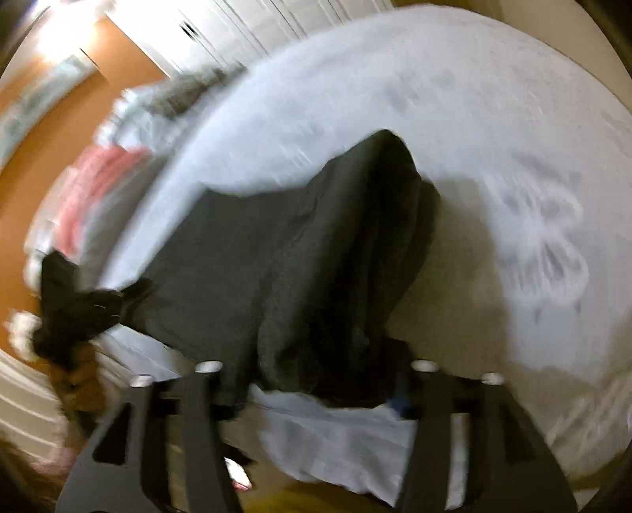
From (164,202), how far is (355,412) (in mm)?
560

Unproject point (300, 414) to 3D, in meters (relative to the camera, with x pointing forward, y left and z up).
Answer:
(0.140, 0.010, -0.107)

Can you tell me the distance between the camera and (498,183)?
13.8cm

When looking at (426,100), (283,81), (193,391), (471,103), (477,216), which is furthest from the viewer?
(283,81)

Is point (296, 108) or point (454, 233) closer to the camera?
point (454, 233)

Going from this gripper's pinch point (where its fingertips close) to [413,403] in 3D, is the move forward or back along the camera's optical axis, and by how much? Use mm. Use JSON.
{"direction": "back", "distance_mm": 70}

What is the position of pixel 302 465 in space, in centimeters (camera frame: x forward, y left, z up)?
(11.9, 0.9, -14.1)

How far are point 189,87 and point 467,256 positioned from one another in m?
1.514

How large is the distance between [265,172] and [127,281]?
1.239 feet

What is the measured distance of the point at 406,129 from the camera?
0.691 ft

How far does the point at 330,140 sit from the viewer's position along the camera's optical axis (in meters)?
0.260

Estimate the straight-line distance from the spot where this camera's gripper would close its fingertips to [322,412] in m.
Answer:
0.065

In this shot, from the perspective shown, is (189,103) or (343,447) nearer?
(343,447)

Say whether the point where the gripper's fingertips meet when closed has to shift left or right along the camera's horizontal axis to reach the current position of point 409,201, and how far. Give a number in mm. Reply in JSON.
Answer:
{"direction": "right", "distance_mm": 52}

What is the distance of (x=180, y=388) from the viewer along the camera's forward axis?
6.4cm

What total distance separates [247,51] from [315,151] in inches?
93.14

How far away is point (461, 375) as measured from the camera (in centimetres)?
10.3

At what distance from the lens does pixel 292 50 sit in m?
0.829

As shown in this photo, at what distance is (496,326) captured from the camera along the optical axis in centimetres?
10.5

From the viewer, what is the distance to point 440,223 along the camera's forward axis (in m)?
0.151

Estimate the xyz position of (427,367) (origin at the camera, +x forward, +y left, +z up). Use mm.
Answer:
(72, -39, -39)

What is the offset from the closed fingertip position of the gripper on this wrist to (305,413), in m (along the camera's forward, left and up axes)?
(0.009, 0.008, -0.069)

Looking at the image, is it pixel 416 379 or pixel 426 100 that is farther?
pixel 426 100

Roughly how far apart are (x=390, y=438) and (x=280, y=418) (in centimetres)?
7.8

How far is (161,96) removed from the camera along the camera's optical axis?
95.3 centimetres

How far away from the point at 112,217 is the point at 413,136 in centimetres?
89.8

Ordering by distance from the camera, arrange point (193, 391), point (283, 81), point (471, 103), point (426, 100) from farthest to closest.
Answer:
1. point (283, 81)
2. point (426, 100)
3. point (471, 103)
4. point (193, 391)
